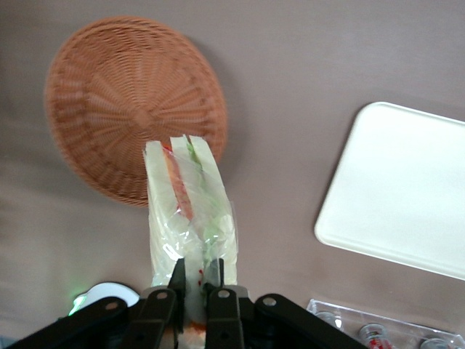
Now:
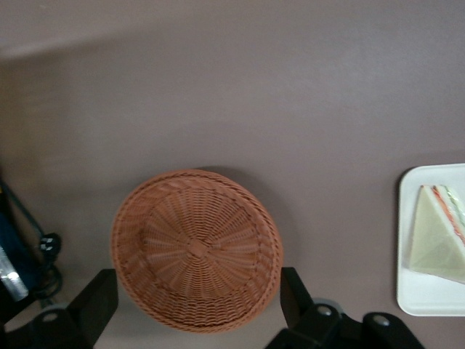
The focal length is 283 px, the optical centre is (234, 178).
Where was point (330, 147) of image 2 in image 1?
[307, 54]
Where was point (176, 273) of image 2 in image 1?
[114, 140]
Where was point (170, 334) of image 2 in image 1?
[94, 202]
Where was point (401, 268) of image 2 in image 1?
[329, 198]
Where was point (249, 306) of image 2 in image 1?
hidden
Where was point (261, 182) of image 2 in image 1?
[226, 69]
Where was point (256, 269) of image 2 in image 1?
hidden
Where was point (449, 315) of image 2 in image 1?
[353, 250]
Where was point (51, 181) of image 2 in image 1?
out of view
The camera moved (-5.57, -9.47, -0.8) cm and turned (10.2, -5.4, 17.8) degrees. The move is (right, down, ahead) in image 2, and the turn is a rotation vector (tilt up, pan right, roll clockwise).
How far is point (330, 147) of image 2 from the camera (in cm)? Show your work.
Match in image 1: (307, 54)
Lens distortion: small
Corrected for the turn = (307, 54) rotated by (-10.2, 5.4, -17.8) degrees = (297, 88)
Parallax in y = 88 - 147 = -59 px
Pixels from centre = 88 - 178 = -90 px
Depth = (focal length * move down - pixels from centre * move ahead) / parallax = (283 * (-9.47) - (-90) * (-0.8)) / (-59) = (-2680.01 - 72) / (-59) = -2752.01 / (-59) = 46.6 cm
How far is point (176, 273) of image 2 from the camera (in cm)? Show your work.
Match in image 1: (114, 140)
Lens distortion: small
Corrected for the turn = (114, 140) rotated by (-10.2, 5.4, -17.8) degrees = (146, 223)
Parallax in y = 223 - 273 = -50 px
Pixels from centre = 223 - 178 = 45 px
Depth = (focal length * move down - pixels from centre * move ahead) / parallax = (283 * (-9.47) - 45 * (-0.8)) / (-50) = (-2680.01 - (-36)) / (-50) = -2644.01 / (-50) = 52.9 cm
